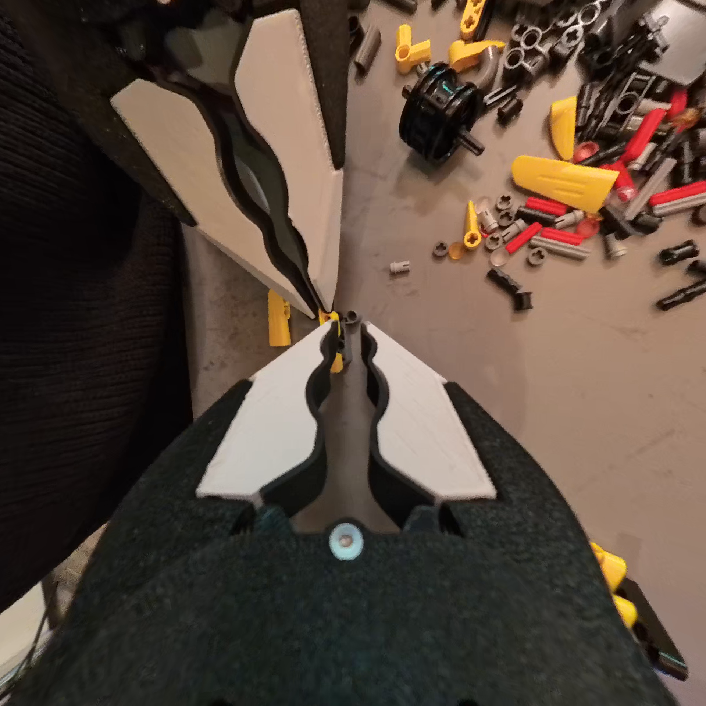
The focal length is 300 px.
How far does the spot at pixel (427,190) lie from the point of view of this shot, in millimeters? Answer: approximately 151 millimeters
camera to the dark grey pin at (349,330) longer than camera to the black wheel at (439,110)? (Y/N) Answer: Y
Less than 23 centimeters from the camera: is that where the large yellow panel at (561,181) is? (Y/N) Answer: Y
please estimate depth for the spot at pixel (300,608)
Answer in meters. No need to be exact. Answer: approximately 0.04 meters
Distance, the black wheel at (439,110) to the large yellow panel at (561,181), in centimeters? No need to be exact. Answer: approximately 6 centimeters
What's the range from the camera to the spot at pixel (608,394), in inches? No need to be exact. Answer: approximately 5 inches
